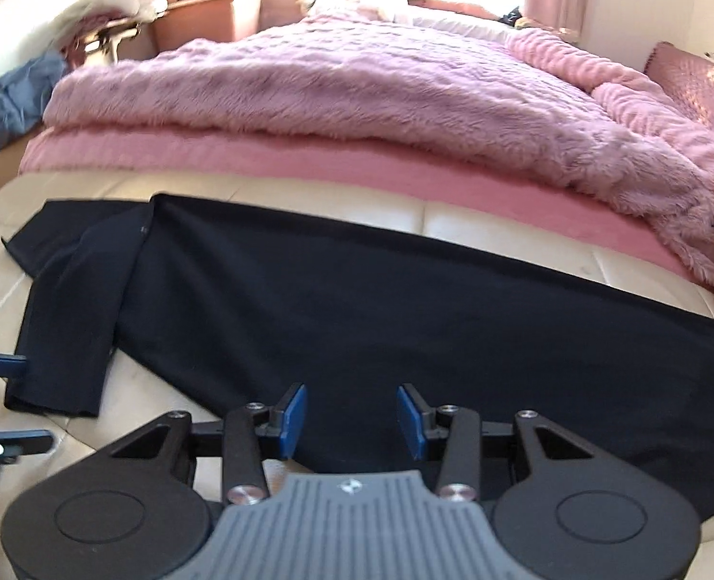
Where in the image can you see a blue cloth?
[3,108]

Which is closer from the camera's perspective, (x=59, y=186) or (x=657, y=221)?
(x=657, y=221)

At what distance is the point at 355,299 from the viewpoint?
257mm

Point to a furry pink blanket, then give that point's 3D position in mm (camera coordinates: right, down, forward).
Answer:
[358,94], at (2, -247, 406)

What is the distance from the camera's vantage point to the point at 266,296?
0.836 ft

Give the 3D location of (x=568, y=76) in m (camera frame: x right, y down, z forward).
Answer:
(0.832, -0.856, 1.054)

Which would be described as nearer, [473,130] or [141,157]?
[473,130]

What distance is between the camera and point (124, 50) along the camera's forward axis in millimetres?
1296

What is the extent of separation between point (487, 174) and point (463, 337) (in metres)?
0.270

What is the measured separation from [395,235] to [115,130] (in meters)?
0.530

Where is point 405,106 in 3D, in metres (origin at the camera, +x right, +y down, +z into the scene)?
(0.060, -0.227, 0.402)

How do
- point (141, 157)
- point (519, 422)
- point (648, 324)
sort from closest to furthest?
1. point (519, 422)
2. point (648, 324)
3. point (141, 157)

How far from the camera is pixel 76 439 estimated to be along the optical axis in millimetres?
169

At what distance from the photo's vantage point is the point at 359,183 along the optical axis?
15.62 inches

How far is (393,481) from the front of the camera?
59mm

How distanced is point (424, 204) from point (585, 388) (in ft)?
0.799

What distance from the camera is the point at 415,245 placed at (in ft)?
0.988

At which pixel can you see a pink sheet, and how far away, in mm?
(308, 159), 420 mm

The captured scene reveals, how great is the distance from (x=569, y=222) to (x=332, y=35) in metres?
1.182

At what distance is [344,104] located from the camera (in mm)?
410
